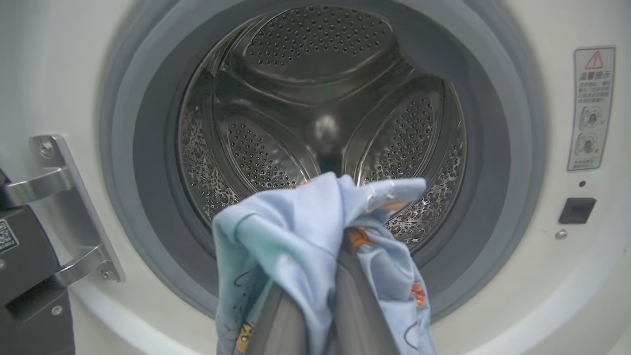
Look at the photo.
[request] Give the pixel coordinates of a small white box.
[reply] not found
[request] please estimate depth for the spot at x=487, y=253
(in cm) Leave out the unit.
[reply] 20.4
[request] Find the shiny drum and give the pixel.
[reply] x=316, y=99
